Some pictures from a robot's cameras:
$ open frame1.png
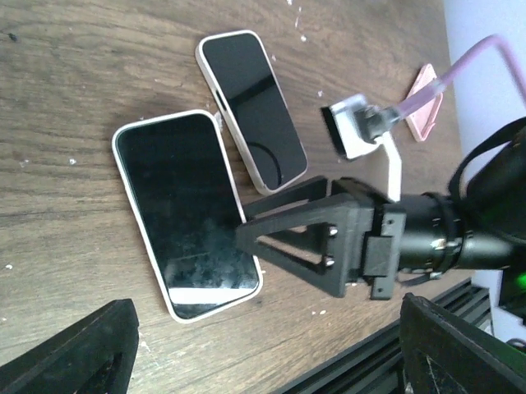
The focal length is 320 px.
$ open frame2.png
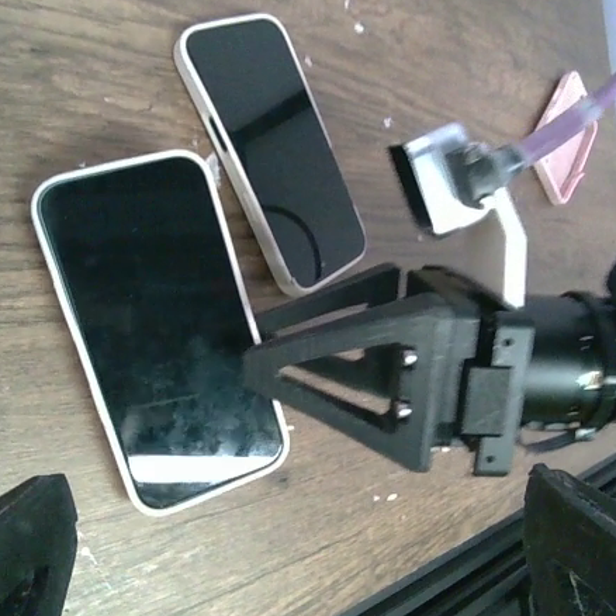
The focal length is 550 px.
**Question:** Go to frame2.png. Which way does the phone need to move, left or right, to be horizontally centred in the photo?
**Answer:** Right.

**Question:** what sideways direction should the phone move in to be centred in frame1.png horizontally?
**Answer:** Right.

